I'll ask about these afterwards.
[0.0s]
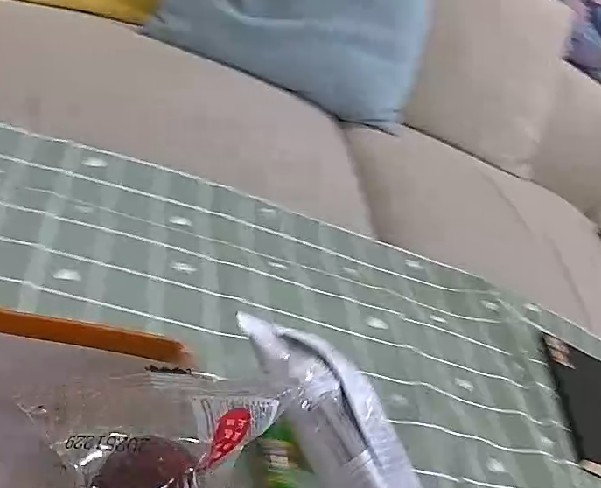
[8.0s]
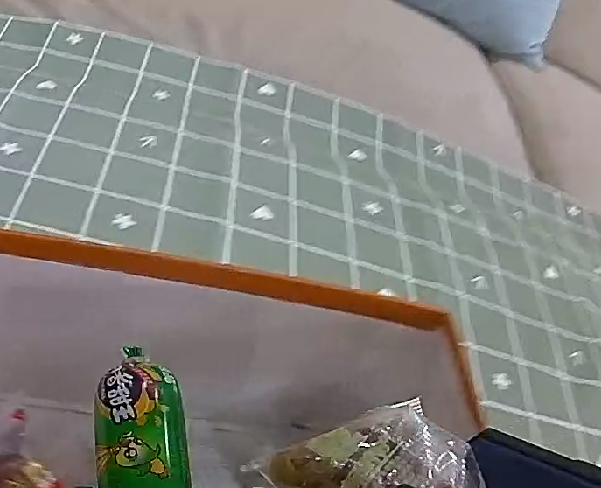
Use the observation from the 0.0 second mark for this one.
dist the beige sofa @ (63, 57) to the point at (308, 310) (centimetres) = 49.4
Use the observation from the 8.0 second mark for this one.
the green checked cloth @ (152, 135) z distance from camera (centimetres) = 50.5
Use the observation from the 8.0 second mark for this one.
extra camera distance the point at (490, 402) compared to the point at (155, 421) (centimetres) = 29.1
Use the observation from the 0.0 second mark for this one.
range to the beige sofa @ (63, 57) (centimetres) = 80.9
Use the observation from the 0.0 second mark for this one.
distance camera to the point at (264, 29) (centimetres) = 100.7
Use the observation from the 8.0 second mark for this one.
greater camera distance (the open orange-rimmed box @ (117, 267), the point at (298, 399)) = point at (298, 399)
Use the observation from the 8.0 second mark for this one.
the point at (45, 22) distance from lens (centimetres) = 58.7
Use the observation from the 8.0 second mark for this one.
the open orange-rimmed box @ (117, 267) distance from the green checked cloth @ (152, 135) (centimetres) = 28.0
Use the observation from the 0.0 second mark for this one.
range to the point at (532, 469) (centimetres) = 54.7
